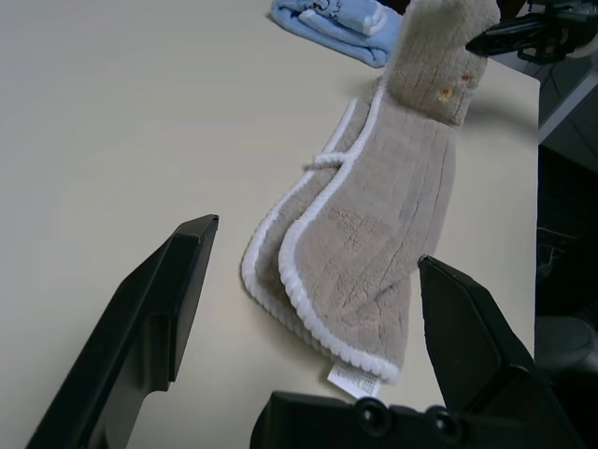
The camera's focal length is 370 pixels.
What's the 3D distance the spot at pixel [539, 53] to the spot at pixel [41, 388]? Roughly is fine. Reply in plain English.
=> Straight line: 49 cm.
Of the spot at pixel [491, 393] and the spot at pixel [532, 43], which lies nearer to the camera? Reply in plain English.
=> That would be the spot at pixel [491, 393].
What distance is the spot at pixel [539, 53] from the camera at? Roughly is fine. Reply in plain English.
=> 37 cm from the camera.
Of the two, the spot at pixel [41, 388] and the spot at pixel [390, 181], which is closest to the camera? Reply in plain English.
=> The spot at pixel [41, 388] is in front.
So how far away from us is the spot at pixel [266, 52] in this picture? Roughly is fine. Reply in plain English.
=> Roughly 46 cm.
